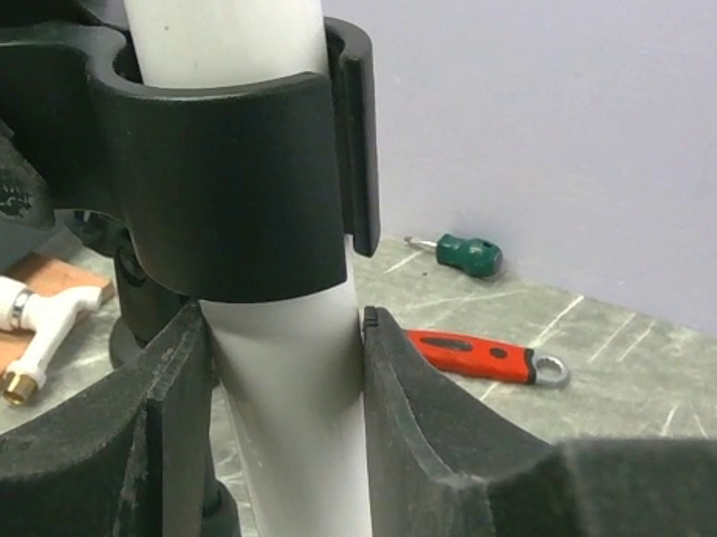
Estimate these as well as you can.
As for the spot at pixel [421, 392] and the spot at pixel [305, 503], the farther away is the spot at pixel [305, 503].
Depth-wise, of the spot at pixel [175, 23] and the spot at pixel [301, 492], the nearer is the spot at pixel [175, 23].
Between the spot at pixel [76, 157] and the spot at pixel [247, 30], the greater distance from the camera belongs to the spot at pixel [76, 157].
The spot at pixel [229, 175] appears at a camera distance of 10.7 centimeters.
